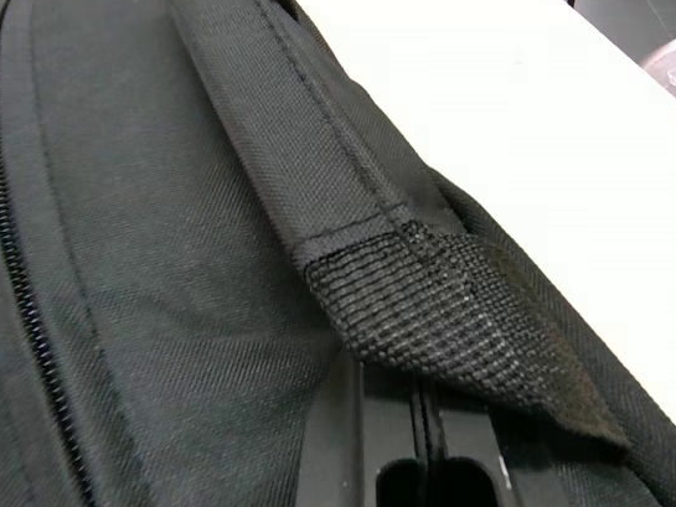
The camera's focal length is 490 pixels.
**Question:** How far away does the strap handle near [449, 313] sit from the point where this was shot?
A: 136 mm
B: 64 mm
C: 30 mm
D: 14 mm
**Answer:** B

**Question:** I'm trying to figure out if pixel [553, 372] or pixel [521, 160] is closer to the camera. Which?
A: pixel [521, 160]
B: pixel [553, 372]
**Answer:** B

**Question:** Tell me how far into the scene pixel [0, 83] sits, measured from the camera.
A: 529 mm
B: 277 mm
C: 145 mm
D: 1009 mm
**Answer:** C

